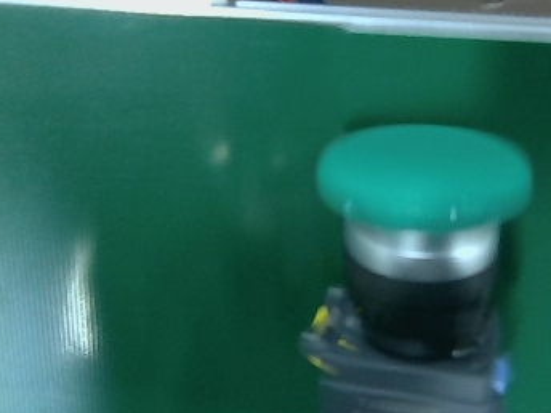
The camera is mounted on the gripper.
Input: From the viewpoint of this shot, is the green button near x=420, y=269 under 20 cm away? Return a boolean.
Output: true
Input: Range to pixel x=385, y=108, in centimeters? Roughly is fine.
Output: 15 cm
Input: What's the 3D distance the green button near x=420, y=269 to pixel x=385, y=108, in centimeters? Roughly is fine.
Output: 3 cm
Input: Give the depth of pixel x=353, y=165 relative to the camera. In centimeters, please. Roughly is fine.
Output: 14 cm
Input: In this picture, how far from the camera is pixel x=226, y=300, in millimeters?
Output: 163 mm
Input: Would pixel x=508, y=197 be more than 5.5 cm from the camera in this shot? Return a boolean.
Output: true
